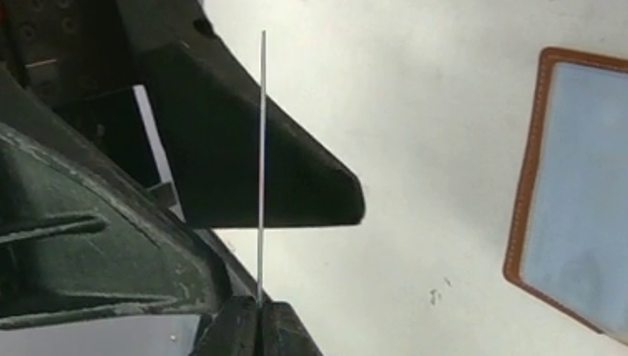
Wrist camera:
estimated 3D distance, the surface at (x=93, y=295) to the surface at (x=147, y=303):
0.021 m.
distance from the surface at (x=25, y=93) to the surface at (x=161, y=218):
0.050 m.
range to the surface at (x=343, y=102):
0.456 m.
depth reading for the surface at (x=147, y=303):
0.167 m.
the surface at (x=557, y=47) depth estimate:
0.304 m.
